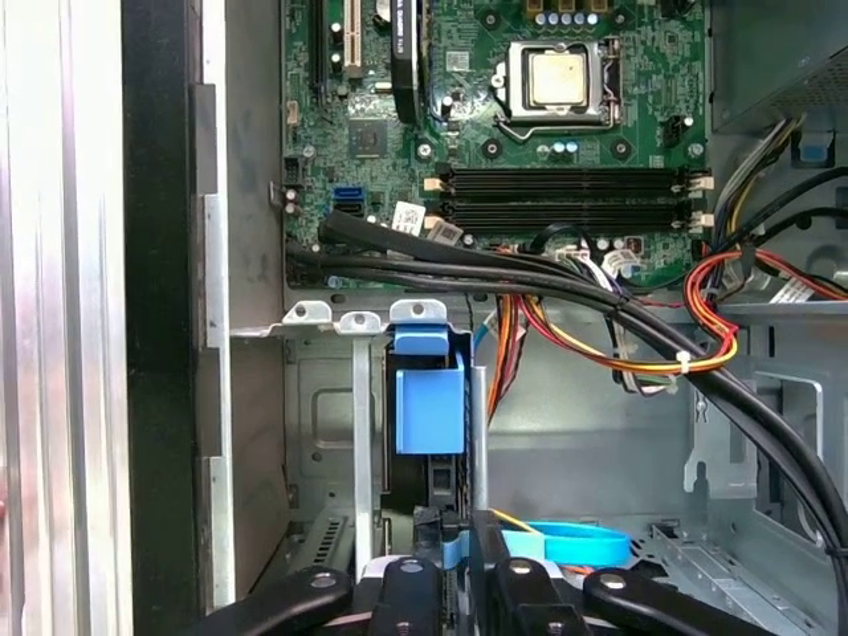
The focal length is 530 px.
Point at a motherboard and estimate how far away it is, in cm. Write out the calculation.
Location: (475, 125)
Opposite edges: (282, 142), (705, 142)
Apparent span = 705 - 282 = 423 px
Actual span ≈ 24.6 cm
Distance from the camera = focal length × actual span / apparent span = 530 × 24.6 / 423 = 30.8 cm
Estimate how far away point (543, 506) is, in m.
0.320
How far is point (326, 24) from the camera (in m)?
0.297
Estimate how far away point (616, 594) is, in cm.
10.0
